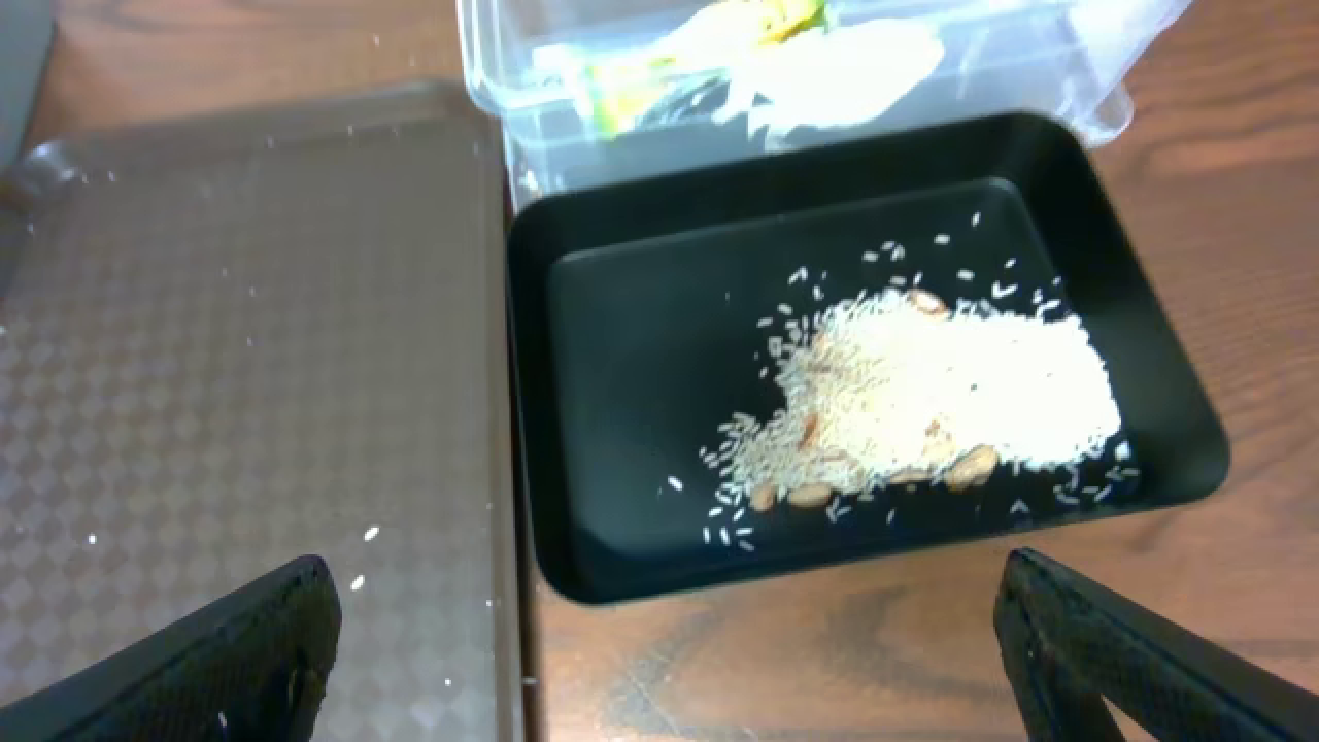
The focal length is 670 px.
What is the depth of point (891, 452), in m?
0.30
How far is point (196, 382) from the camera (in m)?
0.34
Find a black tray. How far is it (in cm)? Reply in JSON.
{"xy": [652, 260], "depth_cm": 34.3}
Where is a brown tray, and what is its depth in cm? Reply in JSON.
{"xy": [254, 382], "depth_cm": 33.6}
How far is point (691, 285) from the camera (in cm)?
33.6
